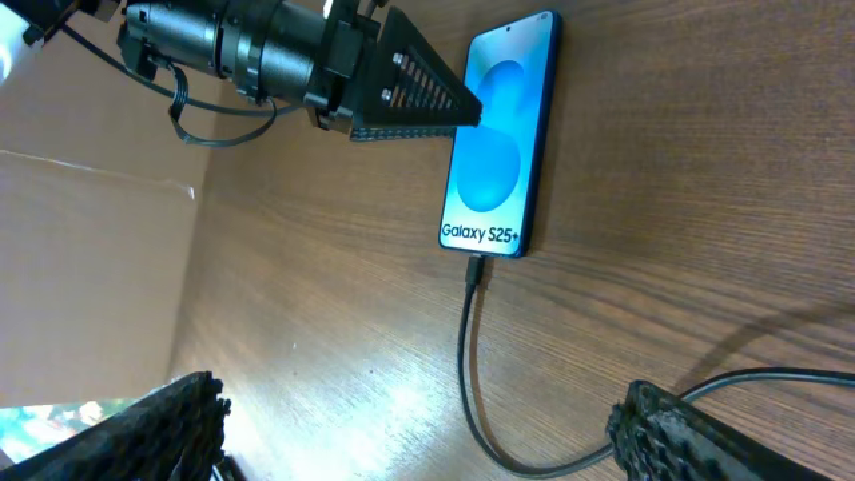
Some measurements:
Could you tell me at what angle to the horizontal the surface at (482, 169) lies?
1°

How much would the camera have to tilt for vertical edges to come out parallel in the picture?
43°

